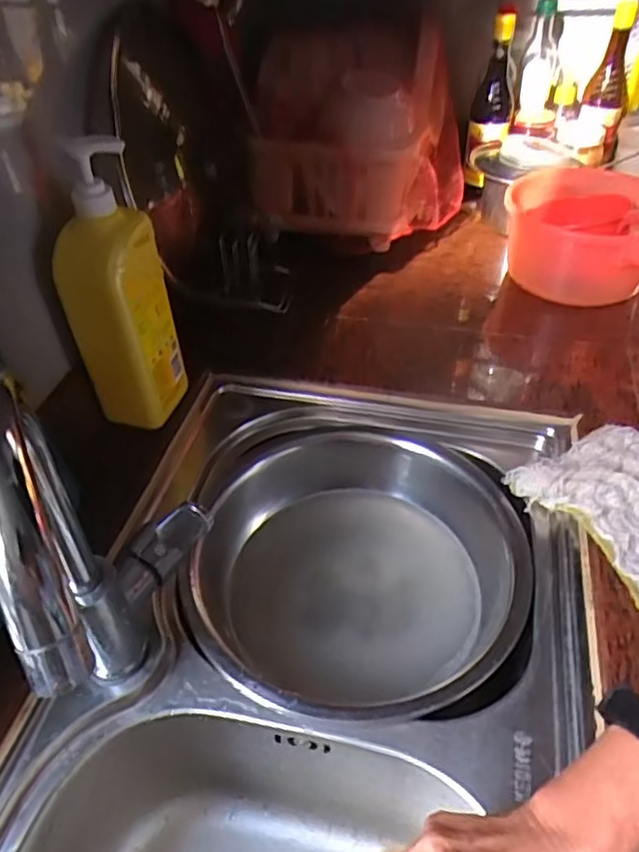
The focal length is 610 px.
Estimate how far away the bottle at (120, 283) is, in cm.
59.6
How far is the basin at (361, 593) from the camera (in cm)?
61.7
